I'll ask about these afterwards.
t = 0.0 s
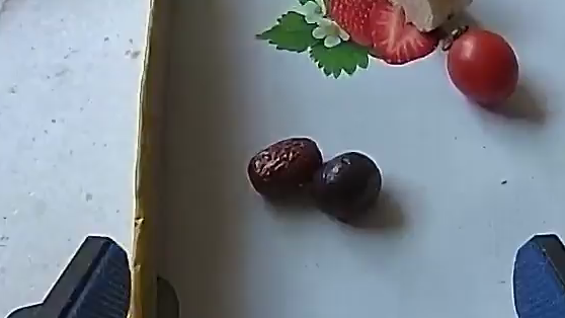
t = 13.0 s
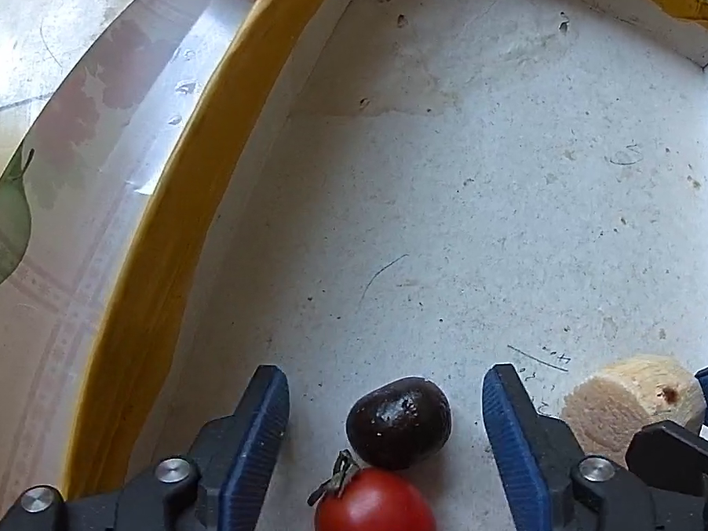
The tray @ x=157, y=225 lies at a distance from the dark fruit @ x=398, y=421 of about 0.072 metres.
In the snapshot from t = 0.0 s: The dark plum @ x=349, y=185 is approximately 0.025 metres in width.
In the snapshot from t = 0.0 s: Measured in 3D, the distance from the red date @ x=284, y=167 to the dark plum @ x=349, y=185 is 0.027 metres.
